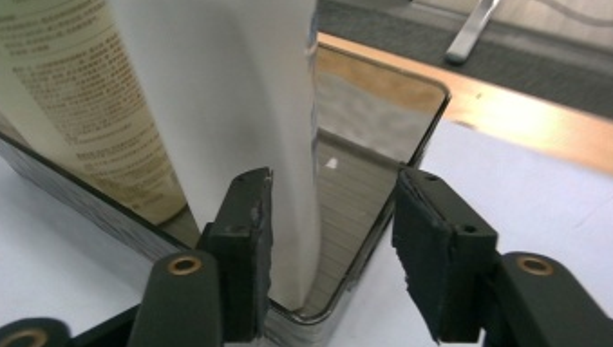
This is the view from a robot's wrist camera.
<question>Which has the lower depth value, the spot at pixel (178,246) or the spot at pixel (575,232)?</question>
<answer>the spot at pixel (178,246)</answer>
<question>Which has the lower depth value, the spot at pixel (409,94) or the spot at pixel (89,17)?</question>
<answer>the spot at pixel (89,17)</answer>
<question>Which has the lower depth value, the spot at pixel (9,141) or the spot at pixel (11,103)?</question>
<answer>the spot at pixel (11,103)</answer>
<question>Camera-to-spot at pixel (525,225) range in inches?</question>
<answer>10.0 in</answer>
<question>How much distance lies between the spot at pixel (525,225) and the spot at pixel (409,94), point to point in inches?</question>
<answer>4.5 in</answer>
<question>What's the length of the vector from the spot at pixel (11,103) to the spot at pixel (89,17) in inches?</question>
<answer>2.2 in</answer>
